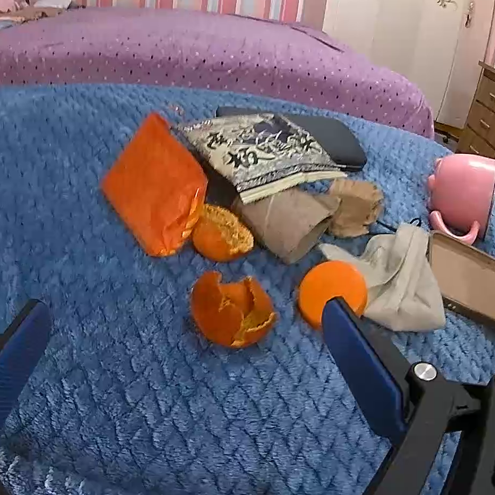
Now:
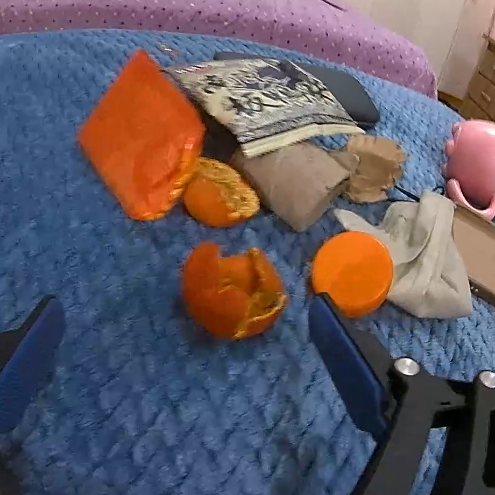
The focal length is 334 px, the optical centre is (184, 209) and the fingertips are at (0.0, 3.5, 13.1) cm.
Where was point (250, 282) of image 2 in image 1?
[246, 304]
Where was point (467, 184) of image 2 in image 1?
[448, 214]
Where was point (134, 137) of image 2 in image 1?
[149, 187]
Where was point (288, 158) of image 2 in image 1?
[278, 203]
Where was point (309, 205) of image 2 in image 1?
[295, 242]
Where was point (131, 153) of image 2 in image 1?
[147, 200]
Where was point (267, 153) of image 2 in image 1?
[260, 199]
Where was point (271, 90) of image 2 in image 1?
[265, 144]
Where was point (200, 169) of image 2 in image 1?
[205, 214]
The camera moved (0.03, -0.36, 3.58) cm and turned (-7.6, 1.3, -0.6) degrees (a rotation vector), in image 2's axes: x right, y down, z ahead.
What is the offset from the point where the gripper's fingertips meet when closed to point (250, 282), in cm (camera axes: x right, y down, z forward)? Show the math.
Match in image 1: (246, 304)
Lens distortion: small
With the camera's turn undone = (246, 304) rotated by (7.6, -1.3, 0.6) degrees = (236, 258)
Disparity in y = 258 - 282 = -24 px
Pixels from centre = 258 - 209 = 49 px
Depth = (focal length * move down - pixels from centre * move ahead) / disparity = (334 * (-0.36) - 49 * 3.58) / (-24) = (-120.24 - 175.42) / (-24) = -295.66 / (-24) = 12.3 cm
Right of the camera = (x - centre x) * depth / focal length = (250 - 184) * 12.3 / 334 = 2.4 cm
Down from the camera = (y - centre y) * depth / focal length = (282 - 209) * 12.3 / 334 = 2.7 cm
Offset = (right, down, depth) - fingertips = (2.4, 2.7, 12.3) - (0.0, 3.5, 13.1) = (2.4, -0.8, -0.8) cm
Between the fingers? maybe
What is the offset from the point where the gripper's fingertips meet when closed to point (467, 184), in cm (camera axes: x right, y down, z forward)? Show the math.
Match in image 1: (448, 214)
Lens distortion: too large to triangulate
Depth by eye ~ 20.7 cm
Right of the camera ~ 24.2 cm
Down from the camera ~ -2.1 cm
Offset = (right, down, depth) - fingertips = (24.2, -2.1, 20.7) - (0.0, 3.5, 13.1) = (24.2, -5.6, 7.6) cm
Between the fingers? no
